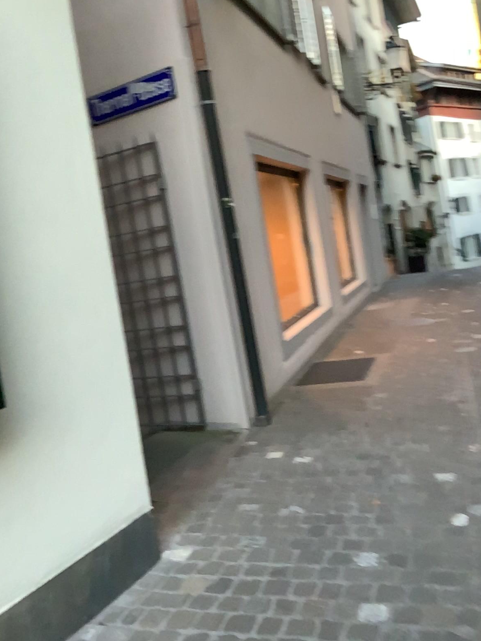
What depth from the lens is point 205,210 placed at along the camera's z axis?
450 centimetres

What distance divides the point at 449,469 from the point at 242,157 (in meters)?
2.54

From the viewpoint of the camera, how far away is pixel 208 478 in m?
3.86

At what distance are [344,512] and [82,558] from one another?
4.12 feet

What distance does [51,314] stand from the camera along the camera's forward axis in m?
2.46

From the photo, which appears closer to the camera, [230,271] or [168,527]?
[168,527]

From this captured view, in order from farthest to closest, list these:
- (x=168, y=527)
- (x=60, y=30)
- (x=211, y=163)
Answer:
(x=211, y=163)
(x=168, y=527)
(x=60, y=30)

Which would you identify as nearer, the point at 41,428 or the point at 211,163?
the point at 41,428

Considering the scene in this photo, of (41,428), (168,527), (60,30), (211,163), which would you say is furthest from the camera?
(211,163)

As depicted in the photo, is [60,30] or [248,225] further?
[248,225]

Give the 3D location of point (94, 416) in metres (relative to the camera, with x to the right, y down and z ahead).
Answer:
(-0.57, 0.38, 2.62)

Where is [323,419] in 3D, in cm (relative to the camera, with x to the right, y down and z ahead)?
(58, 69, 467)

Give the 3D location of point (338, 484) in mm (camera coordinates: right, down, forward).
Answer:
(508, 849, 3483)

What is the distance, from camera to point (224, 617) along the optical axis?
2.43 meters

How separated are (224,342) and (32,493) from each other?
245 centimetres

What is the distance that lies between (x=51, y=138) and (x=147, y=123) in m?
2.36

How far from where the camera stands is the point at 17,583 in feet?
7.38

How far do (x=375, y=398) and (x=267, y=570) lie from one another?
2.45 m

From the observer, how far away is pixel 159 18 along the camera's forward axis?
14.9 feet

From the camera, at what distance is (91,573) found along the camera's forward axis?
2531 mm

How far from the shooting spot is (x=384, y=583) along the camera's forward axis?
8.29 ft

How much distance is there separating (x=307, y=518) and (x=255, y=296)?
2.01 meters

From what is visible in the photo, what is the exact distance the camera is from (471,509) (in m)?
3.03
